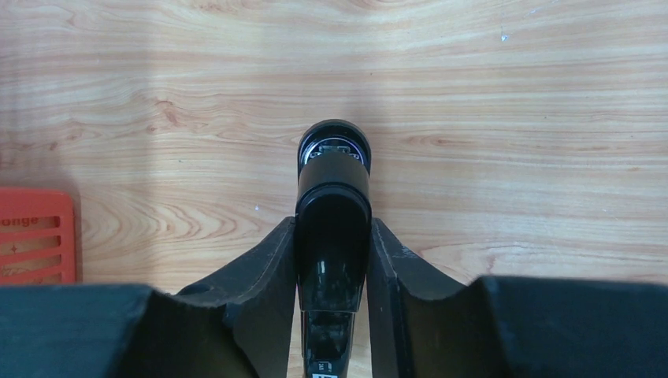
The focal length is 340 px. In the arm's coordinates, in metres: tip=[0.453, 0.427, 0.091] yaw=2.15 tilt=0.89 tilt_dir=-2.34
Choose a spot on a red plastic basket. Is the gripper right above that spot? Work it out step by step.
Red plastic basket: pixel (38, 251)
Where the gripper would land: (317, 228)
Offset right in the image: about -0.215 m
Offset up in the image: about -0.028 m
Image right, in the arm's axes = (cos(yaw), sin(yaw)) = (cos(2.15), sin(2.15)) = (-0.547, 0.837)
Image up, in the arm's axes = (-sin(yaw), cos(yaw)) = (-0.837, -0.547)
Move = offset right * image right + offset up * image up = -0.215 * (-0.547, 0.837) + (-0.028) * (-0.837, -0.547) = (0.141, -0.165) m
New position = tip + move = (0.453, 0.427) + (0.141, -0.165) = (0.594, 0.262) m
Length of the move = sqrt(0.141^2 + (-0.165)^2) = 0.217 m
Lined up (within 0.02 m)? 0.217 >= 0.02, so no
